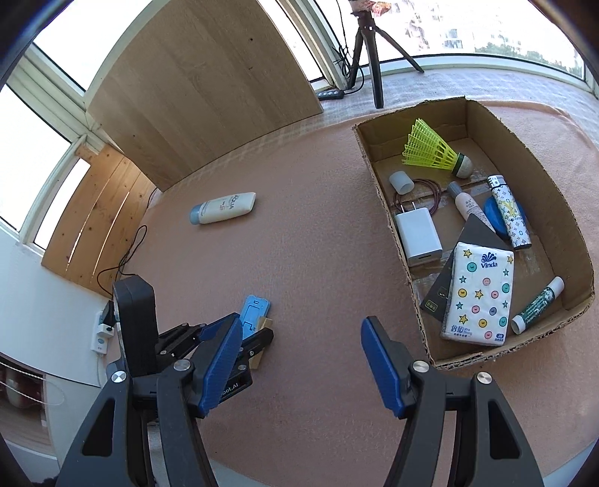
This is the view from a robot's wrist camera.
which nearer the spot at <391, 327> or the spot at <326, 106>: the spot at <391, 327>
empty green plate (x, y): not in the image
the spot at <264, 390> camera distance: 219 mm
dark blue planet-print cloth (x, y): can't see any dark blue planet-print cloth
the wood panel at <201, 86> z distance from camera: 347 mm
